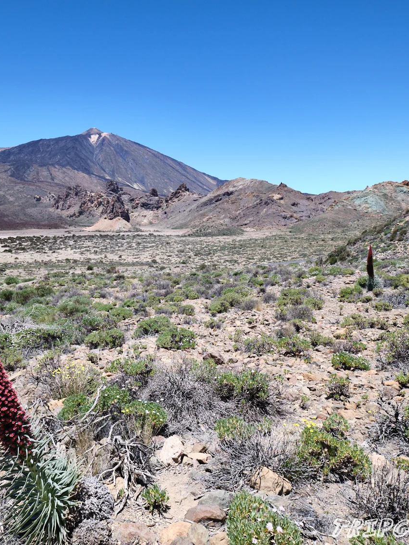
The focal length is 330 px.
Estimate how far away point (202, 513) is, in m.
2.779
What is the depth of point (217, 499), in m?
2.973
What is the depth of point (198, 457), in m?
3.607
